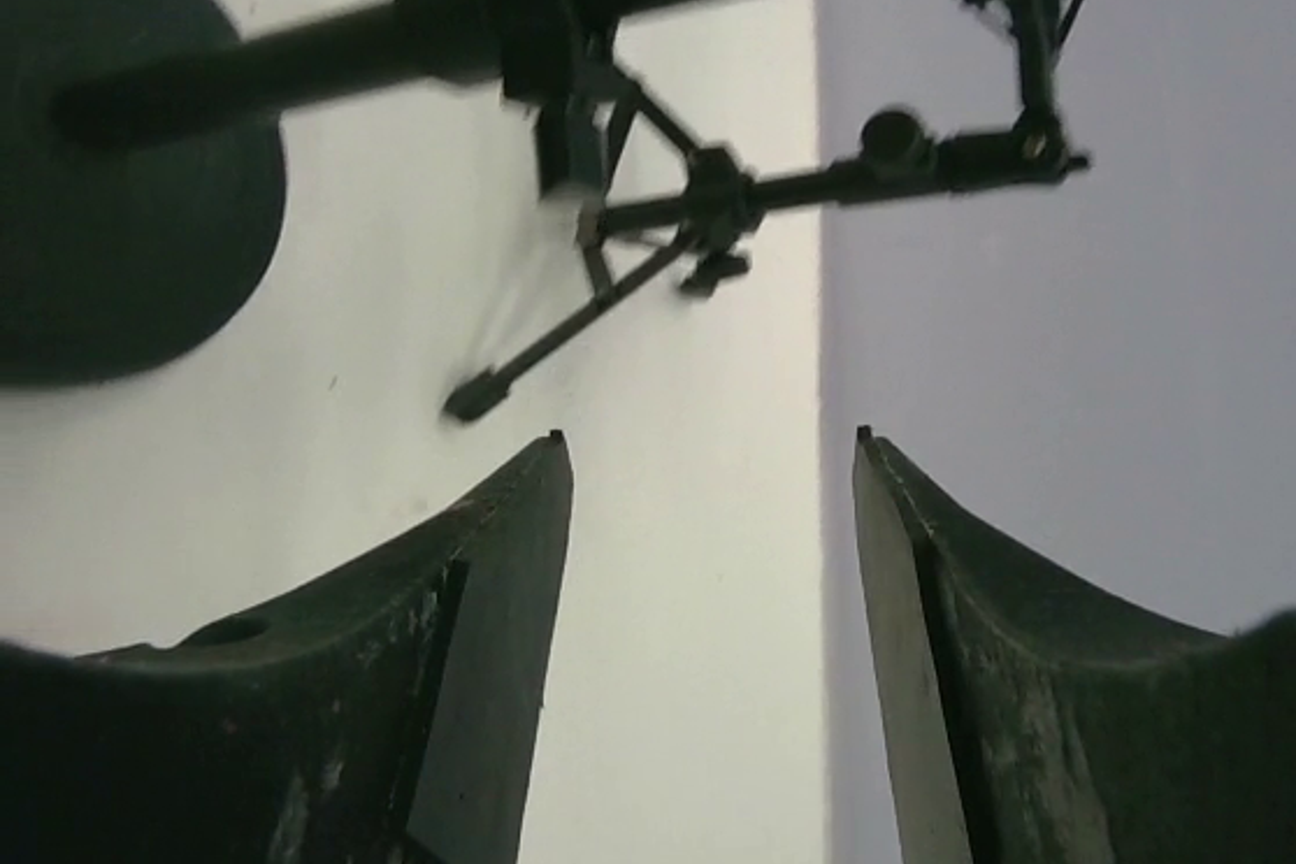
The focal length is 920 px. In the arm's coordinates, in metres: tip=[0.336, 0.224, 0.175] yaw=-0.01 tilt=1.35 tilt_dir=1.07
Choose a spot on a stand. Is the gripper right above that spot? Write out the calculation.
Stand: at (523, 19)
Where the gripper would land: (121, 474)
Error right in the image ≈ -0.023 m (as if seen from straight overhead; perspective puts the point's pixel right of the landing spot)
Error up in the image ≈ 0.072 m
Image right, in the arm's axes = (cos(yaw), sin(yaw)) = (cos(-0.01), sin(-0.01)) = (1.000, -0.010)
Image up, in the arm's axes = (-sin(yaw), cos(yaw)) = (0.010, 1.000)
Move = error right × image right + error up × image up = -0.023 × (1.000, -0.010) + 0.072 × (0.010, 1.000) = (-0.022, 0.072) m
New position = tip + move = (0.336, 0.224) + (-0.022, 0.072) = (0.314, 0.296) m
Distance to move = √((-0.022)² + 0.072²) = 0.075 m
Lined up (within 0.02 m)? 0.075 ≥ 0.02, so no
